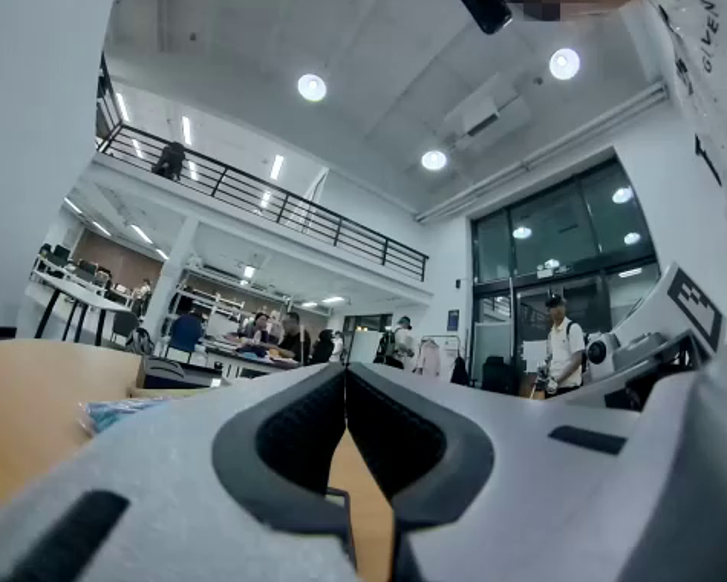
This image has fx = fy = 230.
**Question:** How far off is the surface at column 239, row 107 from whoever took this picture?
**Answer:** 315 cm

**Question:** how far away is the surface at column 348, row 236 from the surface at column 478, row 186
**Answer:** 305 cm

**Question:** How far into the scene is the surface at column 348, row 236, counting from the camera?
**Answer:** 476 cm

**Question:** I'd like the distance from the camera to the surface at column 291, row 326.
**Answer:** 268 cm

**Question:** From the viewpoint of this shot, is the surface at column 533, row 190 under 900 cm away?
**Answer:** yes

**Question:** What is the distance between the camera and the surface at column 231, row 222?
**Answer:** 334 cm

